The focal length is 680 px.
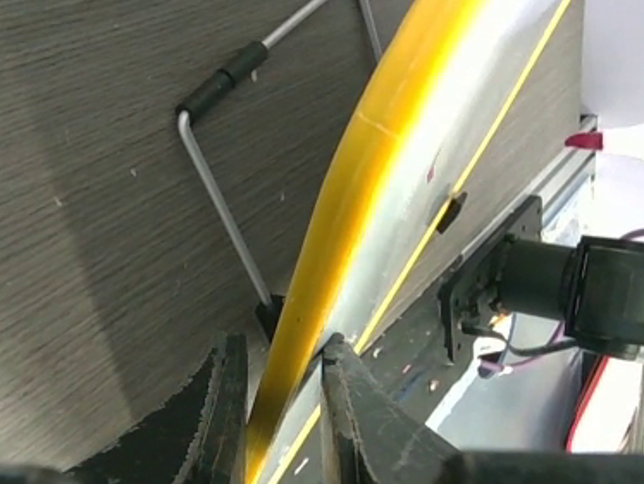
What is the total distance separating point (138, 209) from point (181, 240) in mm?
28

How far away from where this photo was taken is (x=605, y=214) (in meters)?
0.837

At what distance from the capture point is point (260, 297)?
1.100ft

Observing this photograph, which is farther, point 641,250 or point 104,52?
point 641,250

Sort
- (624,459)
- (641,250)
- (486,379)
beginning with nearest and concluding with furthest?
1. (624,459)
2. (641,250)
3. (486,379)

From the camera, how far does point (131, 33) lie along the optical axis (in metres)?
0.250

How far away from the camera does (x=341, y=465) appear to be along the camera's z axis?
8.0 cm

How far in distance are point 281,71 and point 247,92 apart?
0.086 ft

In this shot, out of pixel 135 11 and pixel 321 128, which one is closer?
pixel 135 11

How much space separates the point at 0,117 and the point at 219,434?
0.167 meters

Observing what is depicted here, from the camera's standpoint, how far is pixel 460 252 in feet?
1.761

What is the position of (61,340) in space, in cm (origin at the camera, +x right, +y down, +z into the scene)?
(-9.6, 3.6, 24.3)

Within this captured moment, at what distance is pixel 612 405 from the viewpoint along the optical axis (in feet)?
3.319

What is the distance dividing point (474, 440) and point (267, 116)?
42.5 cm

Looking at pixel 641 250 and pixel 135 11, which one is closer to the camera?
pixel 135 11

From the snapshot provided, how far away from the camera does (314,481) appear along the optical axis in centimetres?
40.6

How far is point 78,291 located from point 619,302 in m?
0.397

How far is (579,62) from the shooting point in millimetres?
727

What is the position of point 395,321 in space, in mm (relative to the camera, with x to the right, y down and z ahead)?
(49, 54, 462)

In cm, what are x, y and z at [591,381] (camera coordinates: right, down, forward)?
(36.0, 18.7, 90.8)

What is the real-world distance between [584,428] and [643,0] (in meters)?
0.515

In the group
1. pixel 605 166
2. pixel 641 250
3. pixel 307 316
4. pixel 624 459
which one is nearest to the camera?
pixel 624 459

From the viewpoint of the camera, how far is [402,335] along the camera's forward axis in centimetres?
47.3
